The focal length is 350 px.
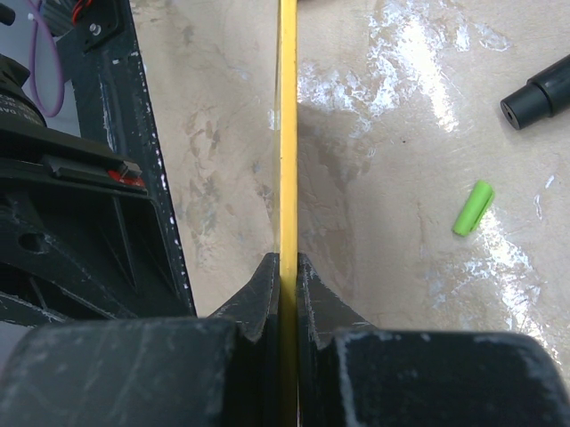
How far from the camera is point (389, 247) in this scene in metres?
0.284

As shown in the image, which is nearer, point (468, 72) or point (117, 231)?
point (117, 231)

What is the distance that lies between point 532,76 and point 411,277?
16.4 centimetres

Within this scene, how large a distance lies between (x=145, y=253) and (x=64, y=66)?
0.434 metres

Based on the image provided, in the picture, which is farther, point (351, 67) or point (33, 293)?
point (351, 67)

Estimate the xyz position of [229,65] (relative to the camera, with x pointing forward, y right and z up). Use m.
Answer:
(0.360, -0.065, 0.159)

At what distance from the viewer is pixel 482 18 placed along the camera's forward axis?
10.54 inches

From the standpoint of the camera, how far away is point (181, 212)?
37.3 centimetres

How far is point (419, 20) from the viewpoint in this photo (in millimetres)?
286

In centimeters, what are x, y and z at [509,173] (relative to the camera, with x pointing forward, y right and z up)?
(25.3, 15.9, 3.4)

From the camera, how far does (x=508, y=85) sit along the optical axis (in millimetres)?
257

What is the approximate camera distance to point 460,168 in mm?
267

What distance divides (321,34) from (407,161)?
0.146 metres

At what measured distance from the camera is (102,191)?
0.490 ft

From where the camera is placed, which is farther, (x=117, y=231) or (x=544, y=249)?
(x=544, y=249)

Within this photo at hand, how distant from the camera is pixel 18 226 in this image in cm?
11.3

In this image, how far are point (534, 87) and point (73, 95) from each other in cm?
50.2

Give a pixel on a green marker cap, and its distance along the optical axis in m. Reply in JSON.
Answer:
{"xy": [472, 207], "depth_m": 0.255}
